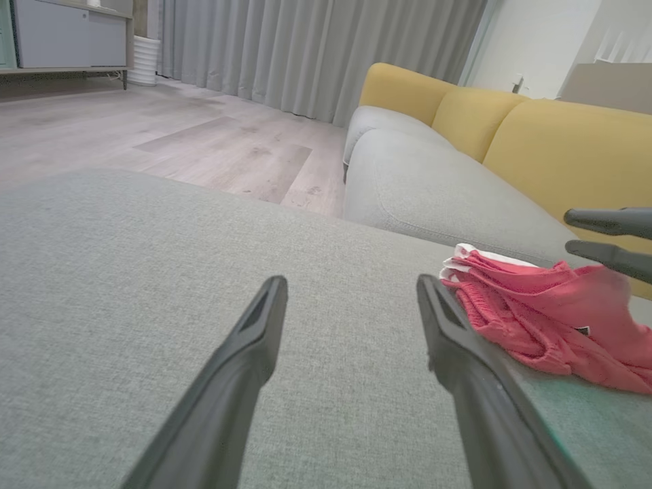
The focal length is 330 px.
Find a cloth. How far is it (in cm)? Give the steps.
Location: (547, 311)
Endpoints: (550, 372), (575, 269)
Size in the image = sqrt((575 - 550)**2 + (372 - 269)**2) = 106 px
Real size ~ 8.1 cm
Depth = focal length * real size / size in the image = 330 * 8.1 / 106 = 25.2 cm
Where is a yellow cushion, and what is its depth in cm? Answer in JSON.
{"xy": [475, 109], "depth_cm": 189.1}
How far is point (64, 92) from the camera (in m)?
2.00
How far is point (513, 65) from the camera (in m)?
2.28
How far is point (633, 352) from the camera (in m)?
0.26
